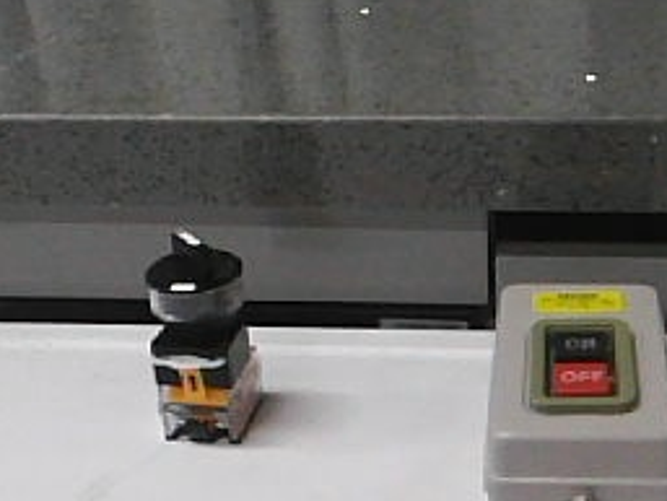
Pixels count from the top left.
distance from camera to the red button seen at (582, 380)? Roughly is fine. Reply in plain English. The red button seen at (582, 380) sits 39cm from the camera.
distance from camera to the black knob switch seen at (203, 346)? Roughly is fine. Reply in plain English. The black knob switch seen at (203, 346) sits 45cm from the camera.
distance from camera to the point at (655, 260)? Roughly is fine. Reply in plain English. The point at (655, 260) sits 51cm from the camera.
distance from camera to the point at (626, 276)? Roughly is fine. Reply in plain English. The point at (626, 276) sits 52cm from the camera.
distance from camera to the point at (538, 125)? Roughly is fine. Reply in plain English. The point at (538, 125) sits 48cm from the camera.
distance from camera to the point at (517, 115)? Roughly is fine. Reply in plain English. The point at (517, 115) sits 49cm from the camera.
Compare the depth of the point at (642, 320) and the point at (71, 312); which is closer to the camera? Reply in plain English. Checking the point at (642, 320) against the point at (71, 312), the one with less depth is the point at (642, 320).
